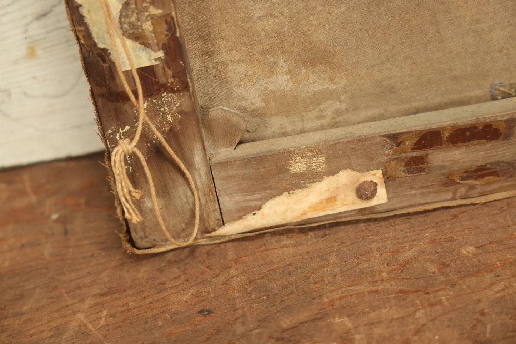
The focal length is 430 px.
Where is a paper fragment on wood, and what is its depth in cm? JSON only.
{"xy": [310, 202], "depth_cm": 23.7}
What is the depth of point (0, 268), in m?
0.260
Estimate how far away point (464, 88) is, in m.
0.253
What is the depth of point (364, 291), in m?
0.231
